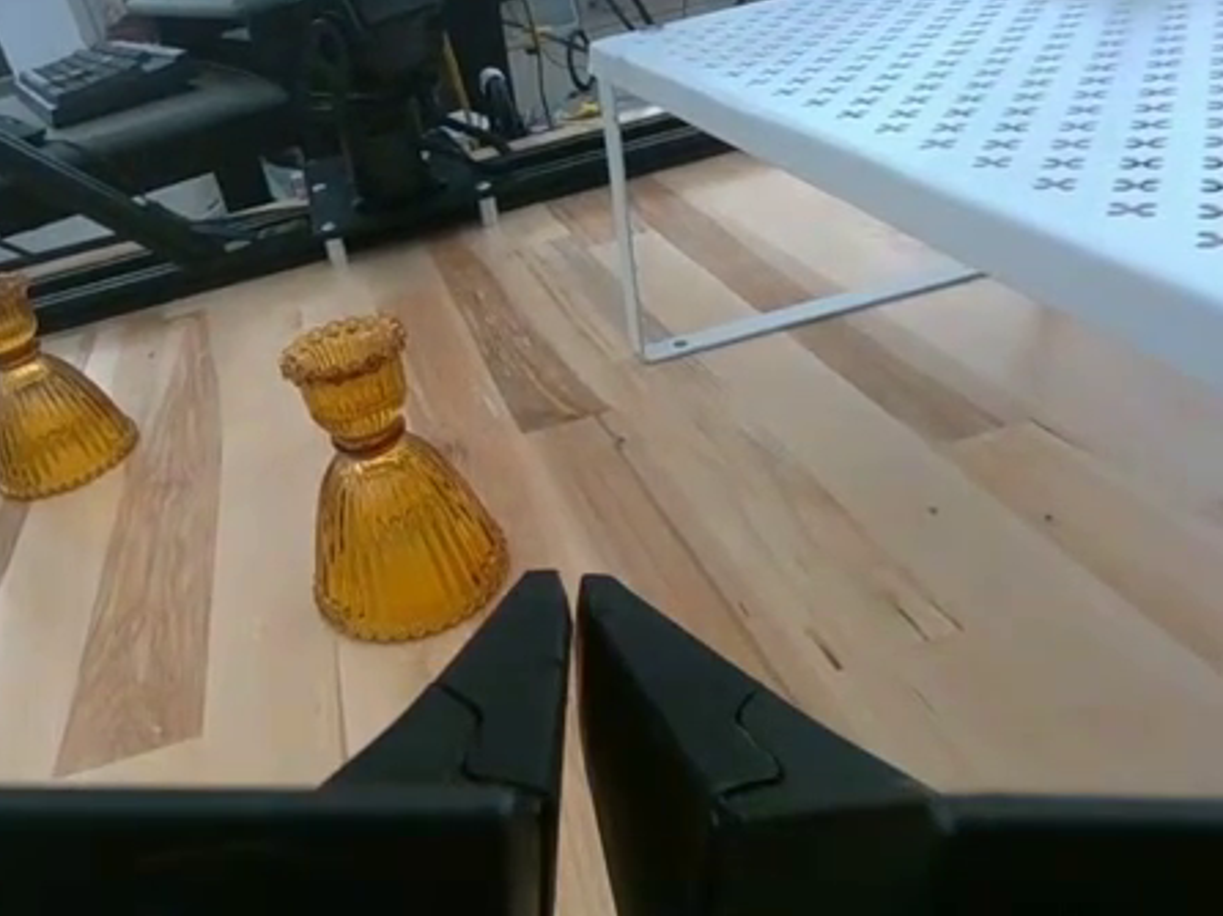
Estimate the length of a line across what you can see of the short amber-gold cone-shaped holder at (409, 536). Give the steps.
Actual size ≈ 10.1 cm
Edges: (372, 315), (421, 635)
Apparent size = sqrt((421 - 372)^2 + (635 - 315)^2) = 324 px
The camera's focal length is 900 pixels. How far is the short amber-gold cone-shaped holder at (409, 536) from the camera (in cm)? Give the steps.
Distance = focal length * actual size / apparent size = 900 * 10.1 / 324 = 28.1 cm
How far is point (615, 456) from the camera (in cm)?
34.8
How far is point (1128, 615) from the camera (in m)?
0.240
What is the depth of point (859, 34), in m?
0.268
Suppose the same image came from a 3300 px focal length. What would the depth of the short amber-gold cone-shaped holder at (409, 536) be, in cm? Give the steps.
Distance = focal length * actual size / apparent size = 3300 * 10.1 / 324 = 102.9 cm
